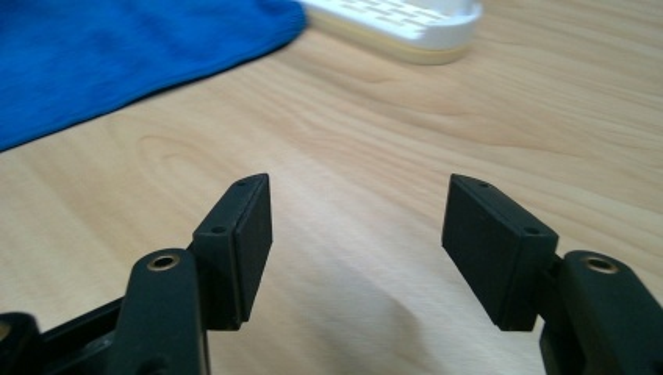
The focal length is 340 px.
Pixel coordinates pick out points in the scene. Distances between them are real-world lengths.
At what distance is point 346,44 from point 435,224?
15.1cm

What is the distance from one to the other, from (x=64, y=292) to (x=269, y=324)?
0.079 m

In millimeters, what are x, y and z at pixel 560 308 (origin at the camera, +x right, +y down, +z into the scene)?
(45, 24, 66)

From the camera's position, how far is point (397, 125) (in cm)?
18.6

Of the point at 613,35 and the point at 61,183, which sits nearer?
the point at 61,183

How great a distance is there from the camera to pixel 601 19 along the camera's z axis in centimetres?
27.0

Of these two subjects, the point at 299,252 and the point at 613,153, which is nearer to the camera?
the point at 299,252

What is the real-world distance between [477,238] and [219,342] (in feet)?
0.300

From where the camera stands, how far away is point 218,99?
19.9 cm

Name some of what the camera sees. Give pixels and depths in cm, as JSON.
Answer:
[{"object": "white rack", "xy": [407, 22], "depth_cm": 23.0}]

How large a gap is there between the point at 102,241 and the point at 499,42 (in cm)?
27.2

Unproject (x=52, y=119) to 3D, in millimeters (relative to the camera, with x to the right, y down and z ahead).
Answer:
(-152, -37, 184)

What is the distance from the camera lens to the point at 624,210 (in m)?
0.152

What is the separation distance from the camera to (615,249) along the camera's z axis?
13.9 centimetres

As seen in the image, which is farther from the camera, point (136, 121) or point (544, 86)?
point (544, 86)

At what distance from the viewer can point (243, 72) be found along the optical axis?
0.215 m

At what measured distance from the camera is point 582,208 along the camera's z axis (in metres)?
0.152

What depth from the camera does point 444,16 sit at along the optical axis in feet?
0.784
